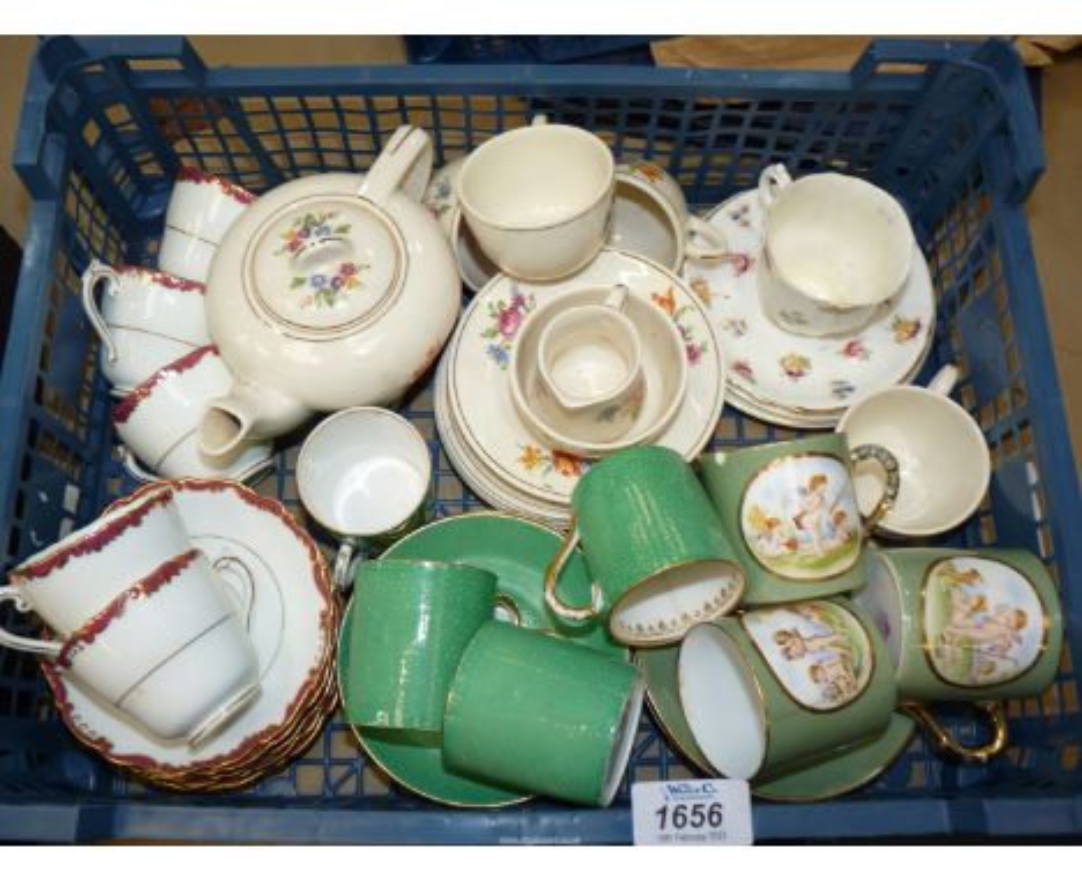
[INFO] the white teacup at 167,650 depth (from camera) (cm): 62.9
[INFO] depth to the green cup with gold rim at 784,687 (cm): 65.0
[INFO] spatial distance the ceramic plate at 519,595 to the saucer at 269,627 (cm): 12.3
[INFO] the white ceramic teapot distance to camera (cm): 70.7
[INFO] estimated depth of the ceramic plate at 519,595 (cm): 75.4
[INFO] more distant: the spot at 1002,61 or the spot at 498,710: spot at 1002,61
